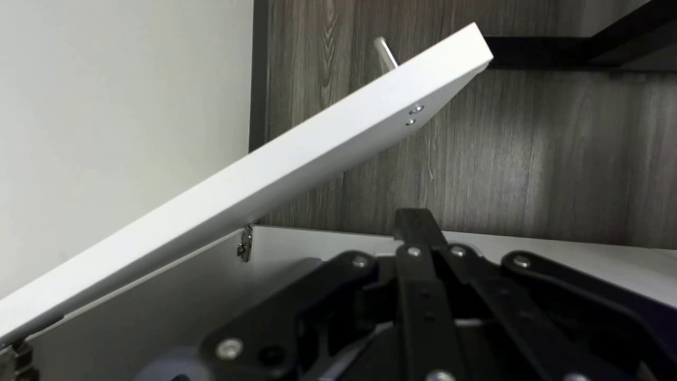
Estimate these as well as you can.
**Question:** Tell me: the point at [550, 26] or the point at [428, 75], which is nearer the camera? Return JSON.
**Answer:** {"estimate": "point at [428, 75]"}

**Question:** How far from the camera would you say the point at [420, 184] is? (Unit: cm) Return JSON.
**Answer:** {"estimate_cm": 95.8}

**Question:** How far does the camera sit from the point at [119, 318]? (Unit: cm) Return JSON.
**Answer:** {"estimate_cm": 43.9}

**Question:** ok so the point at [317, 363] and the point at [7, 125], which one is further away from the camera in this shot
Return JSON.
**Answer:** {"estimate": "point at [7, 125]"}

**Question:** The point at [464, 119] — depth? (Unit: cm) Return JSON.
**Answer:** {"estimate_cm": 93.0}

